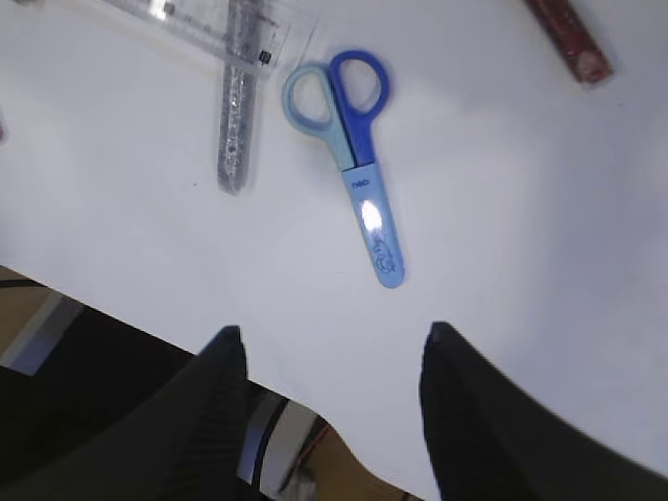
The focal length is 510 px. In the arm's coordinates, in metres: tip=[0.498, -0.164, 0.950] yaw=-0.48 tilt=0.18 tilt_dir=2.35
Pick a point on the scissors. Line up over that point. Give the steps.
Scissors: at (347, 130)
Going straight down, the gripper lands at: (376, 176)
Error right in the picture ≈ -0.016 m
Error up in the picture ≈ 0.021 m
Picture right, in the arm's axes = (cos(yaw), sin(yaw)) = (cos(-0.48), sin(-0.48)) = (0.887, -0.462)
Picture up, in the arm's axes = (-sin(yaw), cos(yaw)) = (0.462, 0.887)
Move = error right × picture right + error up × picture up = -0.016 × (0.887, -0.462) + 0.021 × (0.462, 0.887) = (-0.004, 0.026) m
Goal = tip + move = (0.498, -0.164) + (-0.004, 0.026) = (0.494, -0.138) m
Distance to move = √((-0.004)² + 0.026²) = 0.026 m
Lined up before moving (within 0.02 m)? 0.026 ≥ 0.02, so no
